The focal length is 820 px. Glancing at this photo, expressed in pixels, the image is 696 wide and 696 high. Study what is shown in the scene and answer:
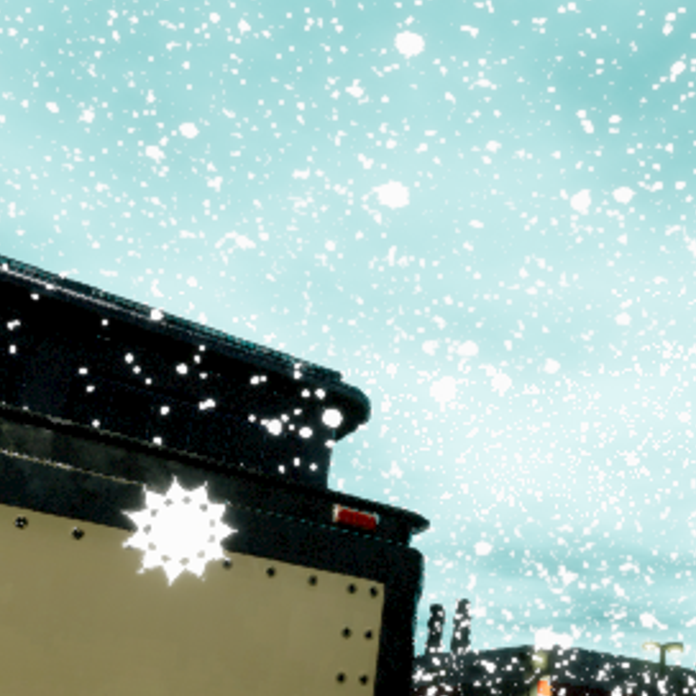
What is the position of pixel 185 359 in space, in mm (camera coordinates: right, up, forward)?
(-4545, -555, 24515)

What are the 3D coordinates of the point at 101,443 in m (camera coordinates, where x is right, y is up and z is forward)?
(-0.60, -0.25, 2.09)

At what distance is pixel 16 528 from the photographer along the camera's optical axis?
190cm

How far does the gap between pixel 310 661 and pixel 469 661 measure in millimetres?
60947

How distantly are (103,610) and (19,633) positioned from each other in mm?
179

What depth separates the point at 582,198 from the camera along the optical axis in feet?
22.5

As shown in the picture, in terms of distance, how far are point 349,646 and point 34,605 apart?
2.58 feet

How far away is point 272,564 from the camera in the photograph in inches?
83.9

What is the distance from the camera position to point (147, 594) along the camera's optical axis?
196cm

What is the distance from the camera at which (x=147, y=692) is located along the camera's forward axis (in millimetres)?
1877

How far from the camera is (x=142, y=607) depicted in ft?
6.38

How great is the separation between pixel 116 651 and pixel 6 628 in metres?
0.24

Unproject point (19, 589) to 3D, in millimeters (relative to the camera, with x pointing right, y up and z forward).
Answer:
(-717, -548, 1848)

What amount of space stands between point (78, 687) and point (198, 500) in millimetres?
1191

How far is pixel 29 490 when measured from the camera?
1927mm

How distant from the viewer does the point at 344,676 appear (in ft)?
6.89

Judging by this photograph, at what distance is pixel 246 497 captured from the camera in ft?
7.25
